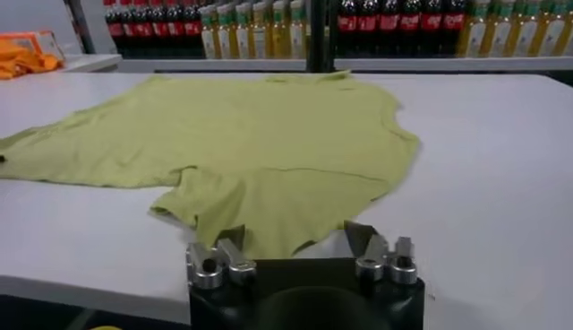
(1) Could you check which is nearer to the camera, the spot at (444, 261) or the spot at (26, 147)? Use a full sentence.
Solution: Of the spot at (444, 261) and the spot at (26, 147), the one in front from the camera's view is the spot at (444, 261).
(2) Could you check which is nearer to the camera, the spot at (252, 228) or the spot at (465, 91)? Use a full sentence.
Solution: Of the spot at (252, 228) and the spot at (465, 91), the one in front from the camera's view is the spot at (252, 228).
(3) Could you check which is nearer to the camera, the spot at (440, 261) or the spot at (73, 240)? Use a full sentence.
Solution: Of the spot at (440, 261) and the spot at (73, 240), the one in front from the camera's view is the spot at (440, 261).
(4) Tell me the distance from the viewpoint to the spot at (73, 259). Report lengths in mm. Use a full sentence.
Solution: The camera sees the spot at (73, 259) at a depth of 210 mm.
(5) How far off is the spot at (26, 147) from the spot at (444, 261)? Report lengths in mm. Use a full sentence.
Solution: Going straight from the spot at (444, 261) to the spot at (26, 147) covers 495 mm.
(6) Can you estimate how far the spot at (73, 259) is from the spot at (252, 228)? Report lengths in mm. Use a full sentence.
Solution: From the spot at (252, 228) to the spot at (73, 259) it is 130 mm.
